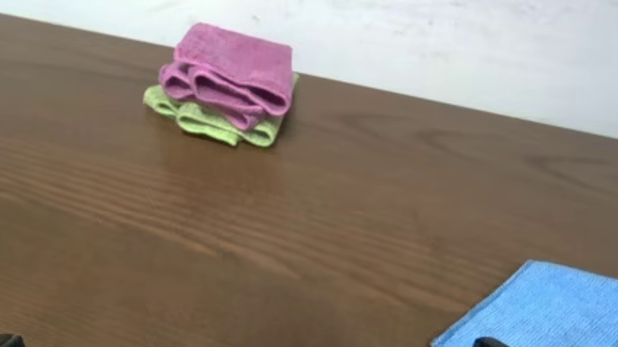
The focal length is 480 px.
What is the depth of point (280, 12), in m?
0.620
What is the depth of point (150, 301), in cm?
30.1
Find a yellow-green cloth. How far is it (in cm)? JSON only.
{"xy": [198, 120], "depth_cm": 44.2}
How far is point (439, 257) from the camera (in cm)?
35.9
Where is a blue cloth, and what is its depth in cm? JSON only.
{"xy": [612, 331], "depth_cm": 31.2}
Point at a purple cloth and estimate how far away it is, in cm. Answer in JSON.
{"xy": [231, 72], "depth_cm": 42.6}
